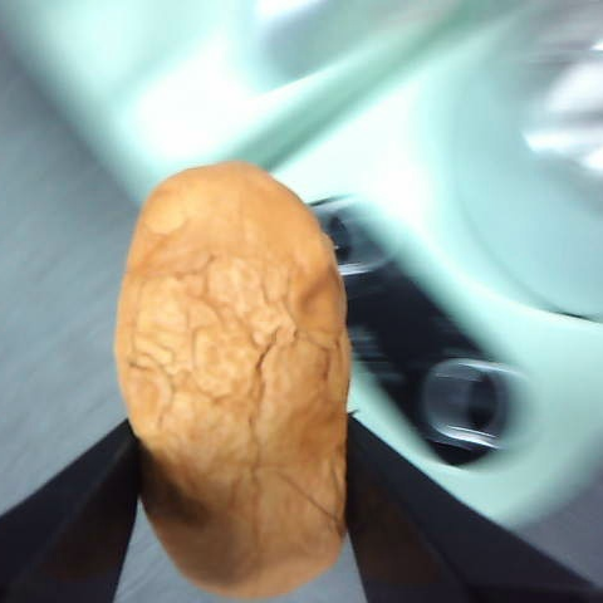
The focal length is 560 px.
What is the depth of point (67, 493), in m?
0.089
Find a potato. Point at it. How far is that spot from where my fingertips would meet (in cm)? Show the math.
Where the fingertips would meet: at (241, 435), depth ≈ 12.3 cm
Potato: at (234, 348), depth ≈ 10.6 cm
Forward = object depth − fingertip depth = 10.6 − 12.3 = -1.7 cm
Right of the fingertips ≈ -0.2 cm
Down from the fingertips ≈ -2.0 cm
Distance = √(forward² + right² + down²) = √((-1.7)² + (-0.2)² + (-2.0)²) = 2.6 cm
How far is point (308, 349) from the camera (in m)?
0.108
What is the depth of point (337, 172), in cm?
25.5
